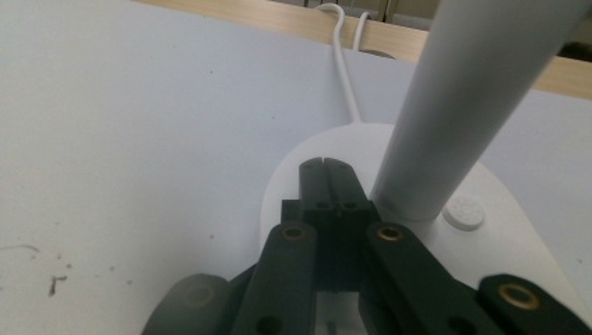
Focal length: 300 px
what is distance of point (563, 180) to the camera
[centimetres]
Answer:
~16.4 cm
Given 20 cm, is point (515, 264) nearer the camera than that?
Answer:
yes
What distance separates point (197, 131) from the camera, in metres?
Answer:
~0.178 m
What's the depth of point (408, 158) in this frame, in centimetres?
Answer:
~7.7 cm
